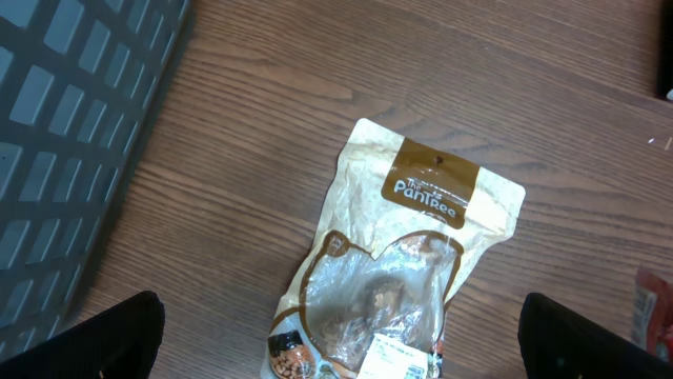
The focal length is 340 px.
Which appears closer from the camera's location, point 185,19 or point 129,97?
point 129,97

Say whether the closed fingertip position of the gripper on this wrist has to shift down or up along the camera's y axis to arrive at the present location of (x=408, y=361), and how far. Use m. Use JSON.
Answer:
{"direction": "down", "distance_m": 0.093}

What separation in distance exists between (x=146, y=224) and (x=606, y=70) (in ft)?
1.439

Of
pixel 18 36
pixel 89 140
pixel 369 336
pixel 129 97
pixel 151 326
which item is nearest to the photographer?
pixel 151 326

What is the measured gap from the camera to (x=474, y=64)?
0.313 metres

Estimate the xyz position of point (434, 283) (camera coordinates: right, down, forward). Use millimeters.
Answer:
(80, 76, 279)

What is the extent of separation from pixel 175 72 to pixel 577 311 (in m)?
0.410

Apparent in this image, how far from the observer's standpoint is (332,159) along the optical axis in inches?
11.77

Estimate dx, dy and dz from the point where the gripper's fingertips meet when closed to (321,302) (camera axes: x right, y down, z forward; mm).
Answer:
(-12, 57, 180)

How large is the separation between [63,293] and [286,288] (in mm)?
153

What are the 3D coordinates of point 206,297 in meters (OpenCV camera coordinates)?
(-0.109, 0.089, 0.284)

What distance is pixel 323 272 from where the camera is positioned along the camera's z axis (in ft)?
0.921

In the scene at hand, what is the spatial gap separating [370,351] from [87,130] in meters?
0.235

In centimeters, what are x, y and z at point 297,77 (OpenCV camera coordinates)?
(-3.6, -10.1, 30.4)

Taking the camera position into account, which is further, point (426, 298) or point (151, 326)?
point (426, 298)

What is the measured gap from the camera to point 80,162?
7.75 inches

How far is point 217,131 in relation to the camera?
0.974 feet

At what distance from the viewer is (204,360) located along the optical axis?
280mm

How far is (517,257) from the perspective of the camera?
29.8 centimetres

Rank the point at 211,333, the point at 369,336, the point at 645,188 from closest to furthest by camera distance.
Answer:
the point at 369,336 < the point at 211,333 < the point at 645,188

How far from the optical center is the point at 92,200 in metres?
0.221

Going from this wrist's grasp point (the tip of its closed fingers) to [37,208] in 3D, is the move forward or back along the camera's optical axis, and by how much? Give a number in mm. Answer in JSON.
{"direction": "forward", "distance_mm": 80}

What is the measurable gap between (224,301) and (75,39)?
0.683 feet

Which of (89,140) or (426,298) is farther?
(426,298)

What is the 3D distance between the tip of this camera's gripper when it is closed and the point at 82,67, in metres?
0.177

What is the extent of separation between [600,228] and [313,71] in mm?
294

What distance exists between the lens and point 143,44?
21.8cm
